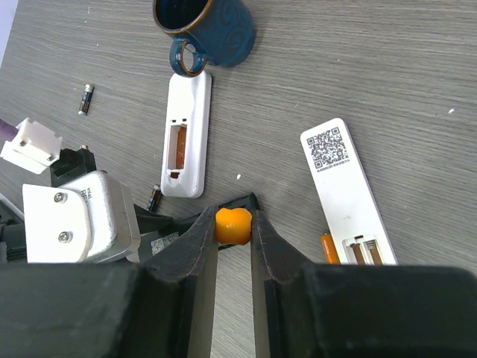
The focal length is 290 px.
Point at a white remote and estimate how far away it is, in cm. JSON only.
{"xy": [353, 218], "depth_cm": 20.6}
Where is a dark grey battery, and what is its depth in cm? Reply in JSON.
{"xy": [88, 89], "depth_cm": 40.0}
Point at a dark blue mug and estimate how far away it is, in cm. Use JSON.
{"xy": [218, 26], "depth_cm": 23.0}
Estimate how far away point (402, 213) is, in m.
0.21
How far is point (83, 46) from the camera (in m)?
0.43
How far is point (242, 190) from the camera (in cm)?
27.5
